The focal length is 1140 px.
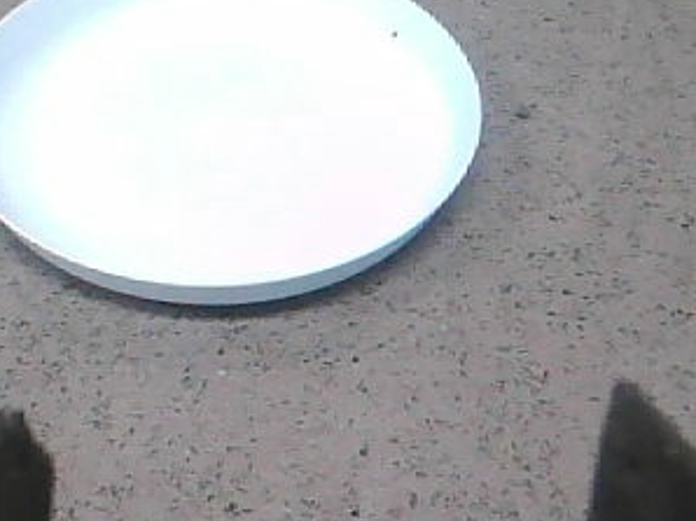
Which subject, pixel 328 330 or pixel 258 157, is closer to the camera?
pixel 328 330

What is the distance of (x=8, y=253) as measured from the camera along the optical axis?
376mm

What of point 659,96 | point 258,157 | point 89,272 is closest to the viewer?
point 89,272

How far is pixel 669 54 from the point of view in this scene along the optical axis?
1.528 feet

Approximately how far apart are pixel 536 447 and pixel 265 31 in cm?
21.4

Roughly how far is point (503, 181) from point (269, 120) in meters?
0.090

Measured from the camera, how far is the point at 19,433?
0.349 ft

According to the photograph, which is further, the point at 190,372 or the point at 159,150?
the point at 159,150

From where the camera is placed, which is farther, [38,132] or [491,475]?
[38,132]

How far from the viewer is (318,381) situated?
0.344 metres

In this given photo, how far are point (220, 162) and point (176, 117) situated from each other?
3.0 centimetres

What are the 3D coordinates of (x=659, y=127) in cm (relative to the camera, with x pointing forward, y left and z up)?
(43.3, -11.7, 5.0)

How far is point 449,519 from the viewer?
12.37 inches

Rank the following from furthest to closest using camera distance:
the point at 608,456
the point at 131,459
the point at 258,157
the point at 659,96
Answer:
the point at 659,96 → the point at 258,157 → the point at 131,459 → the point at 608,456

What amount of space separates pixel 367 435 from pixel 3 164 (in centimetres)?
16.3

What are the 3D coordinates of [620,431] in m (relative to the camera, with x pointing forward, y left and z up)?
(0.108, -0.025, -0.016)

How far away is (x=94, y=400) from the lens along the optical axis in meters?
0.335

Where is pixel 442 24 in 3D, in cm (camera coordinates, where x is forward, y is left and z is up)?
(47.5, -3.9, 9.8)

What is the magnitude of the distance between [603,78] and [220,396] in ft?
0.695

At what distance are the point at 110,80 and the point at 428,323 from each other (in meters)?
0.165

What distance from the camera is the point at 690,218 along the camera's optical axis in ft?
1.310

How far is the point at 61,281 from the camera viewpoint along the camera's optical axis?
0.368 metres

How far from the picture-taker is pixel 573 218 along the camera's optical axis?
398mm
